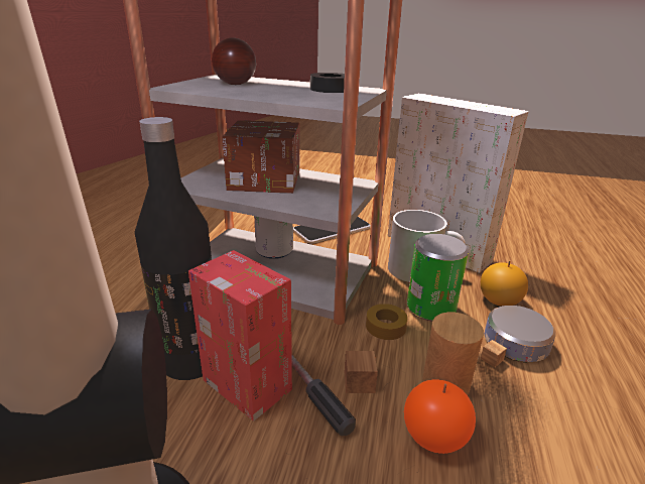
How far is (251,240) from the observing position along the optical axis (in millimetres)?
826

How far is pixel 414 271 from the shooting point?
636 millimetres

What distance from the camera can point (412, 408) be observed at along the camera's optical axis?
0.445 meters

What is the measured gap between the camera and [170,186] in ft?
1.463

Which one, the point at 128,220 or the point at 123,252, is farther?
the point at 128,220

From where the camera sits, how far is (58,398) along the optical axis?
235mm

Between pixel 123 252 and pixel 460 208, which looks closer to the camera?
pixel 460 208

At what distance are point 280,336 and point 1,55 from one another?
1.186 feet

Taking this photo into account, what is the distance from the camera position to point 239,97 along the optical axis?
563 millimetres

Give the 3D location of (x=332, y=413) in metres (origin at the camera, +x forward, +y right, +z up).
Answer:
(0.472, 0.010, -0.182)

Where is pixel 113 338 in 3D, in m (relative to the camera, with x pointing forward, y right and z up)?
(0.256, -0.120, -0.055)

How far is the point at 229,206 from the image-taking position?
24.73 inches

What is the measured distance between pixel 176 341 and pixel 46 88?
370mm

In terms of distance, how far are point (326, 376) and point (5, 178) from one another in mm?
438

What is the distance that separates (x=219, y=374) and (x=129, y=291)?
1.542 metres

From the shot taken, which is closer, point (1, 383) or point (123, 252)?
point (1, 383)

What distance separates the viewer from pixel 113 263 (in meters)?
2.072
